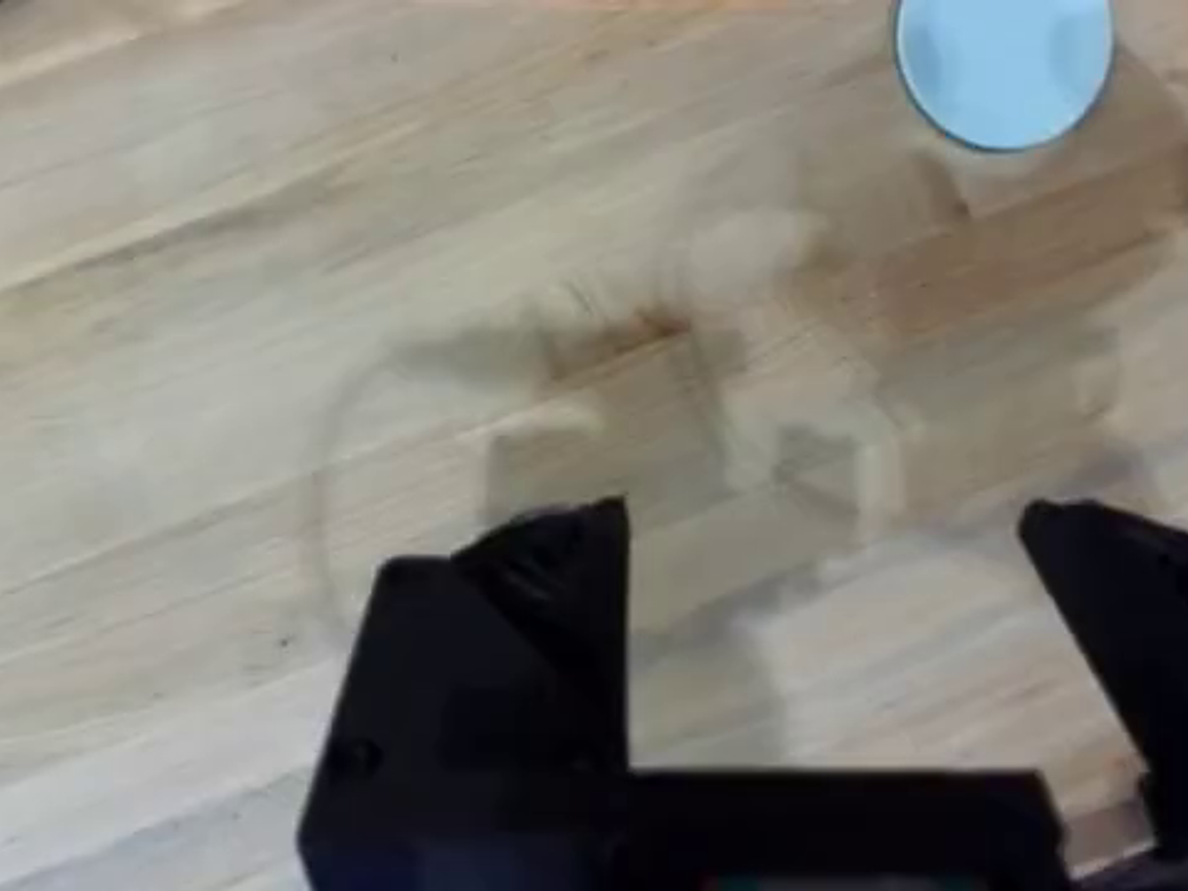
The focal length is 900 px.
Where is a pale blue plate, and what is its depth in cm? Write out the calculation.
Pixel: (1006, 60)
Edges: (904, 75), (1107, 75)
Apparent size = 1107 - 904 = 203 px
True size: about 10.8 cm
Distance = focal length * true size / apparent size = 900 * 10.8 / 203 = 47.9 cm
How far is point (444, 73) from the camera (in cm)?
45.7
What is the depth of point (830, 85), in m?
0.47
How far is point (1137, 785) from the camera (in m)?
0.49
